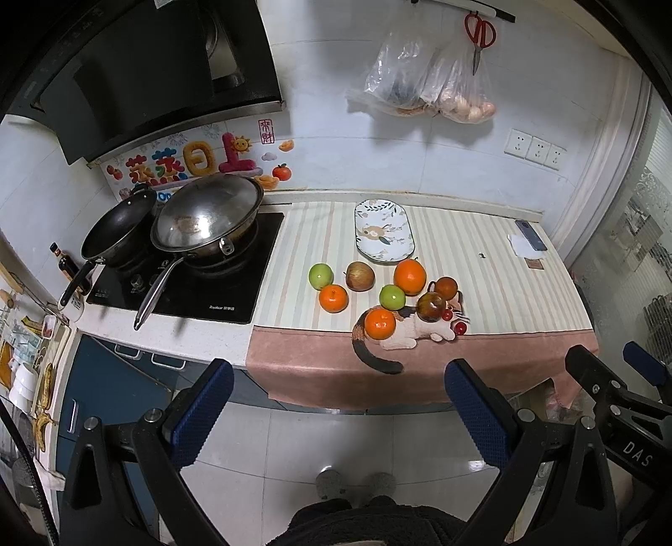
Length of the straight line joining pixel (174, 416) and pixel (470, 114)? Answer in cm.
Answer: 75.5 centimeters
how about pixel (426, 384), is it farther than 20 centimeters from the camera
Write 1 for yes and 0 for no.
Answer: 1
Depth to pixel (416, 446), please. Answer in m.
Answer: 1.026 meters
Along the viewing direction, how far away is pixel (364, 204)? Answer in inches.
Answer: 31.5 inches
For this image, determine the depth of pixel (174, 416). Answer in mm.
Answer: 67 millimeters
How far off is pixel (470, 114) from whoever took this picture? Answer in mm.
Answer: 490 millimeters
